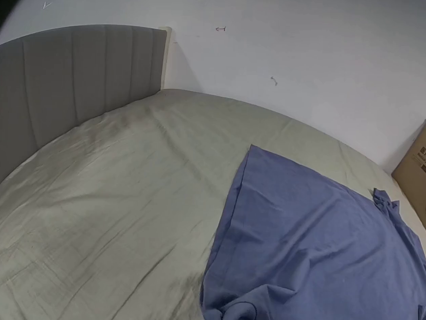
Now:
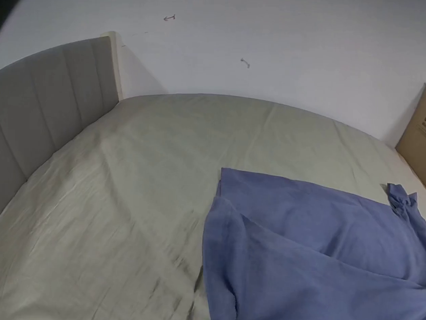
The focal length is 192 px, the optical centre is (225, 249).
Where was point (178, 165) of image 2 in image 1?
[218, 139]
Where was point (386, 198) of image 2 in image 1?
[370, 196]
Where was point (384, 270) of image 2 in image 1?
[362, 232]
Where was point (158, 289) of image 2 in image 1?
[203, 194]
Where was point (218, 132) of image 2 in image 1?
[247, 127]
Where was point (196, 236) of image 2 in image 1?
[231, 175]
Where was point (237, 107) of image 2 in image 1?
[262, 115]
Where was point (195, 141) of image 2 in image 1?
[230, 128]
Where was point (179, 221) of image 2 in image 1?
[220, 166]
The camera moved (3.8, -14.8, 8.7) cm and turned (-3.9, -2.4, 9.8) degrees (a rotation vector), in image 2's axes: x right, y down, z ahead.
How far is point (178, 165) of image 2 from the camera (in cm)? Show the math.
Match in image 1: (218, 139)
Lens distortion: too large to triangulate
Estimated depth ≈ 33.4 cm
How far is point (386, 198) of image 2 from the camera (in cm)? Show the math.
Match in image 1: (370, 196)
Lens distortion: too large to triangulate
Estimated depth ≈ 37.0 cm
